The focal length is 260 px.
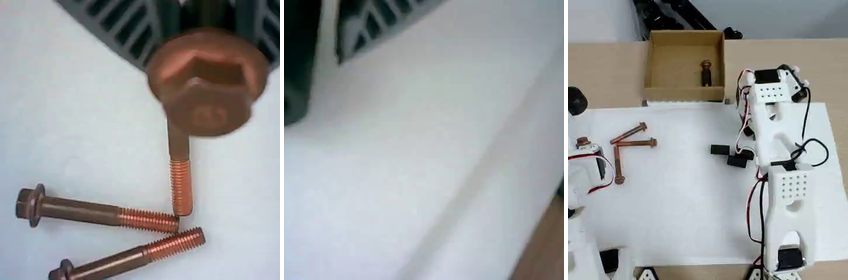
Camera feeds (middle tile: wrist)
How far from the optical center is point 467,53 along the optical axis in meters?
0.12

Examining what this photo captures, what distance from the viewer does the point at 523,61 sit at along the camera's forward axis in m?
0.12

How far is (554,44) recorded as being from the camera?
0.12 meters

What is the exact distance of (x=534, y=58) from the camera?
0.12 meters

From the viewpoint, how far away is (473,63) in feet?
0.41

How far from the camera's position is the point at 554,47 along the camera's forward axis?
0.12 meters

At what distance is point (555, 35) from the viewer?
0.12 metres

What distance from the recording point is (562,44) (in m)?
0.12

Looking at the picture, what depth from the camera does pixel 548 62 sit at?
0.12 meters
